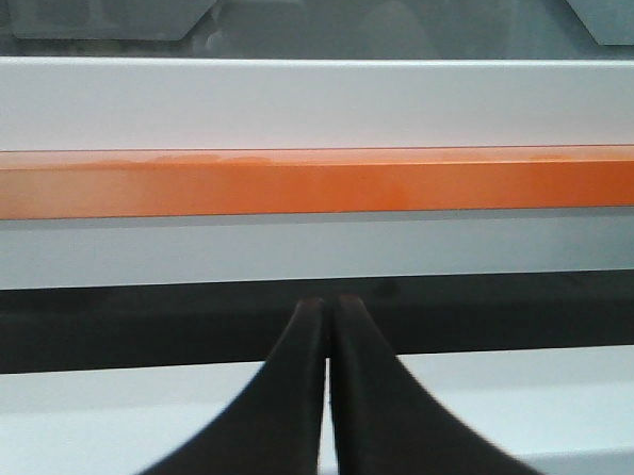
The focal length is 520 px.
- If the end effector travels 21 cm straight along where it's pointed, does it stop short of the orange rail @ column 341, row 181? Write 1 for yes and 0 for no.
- 0
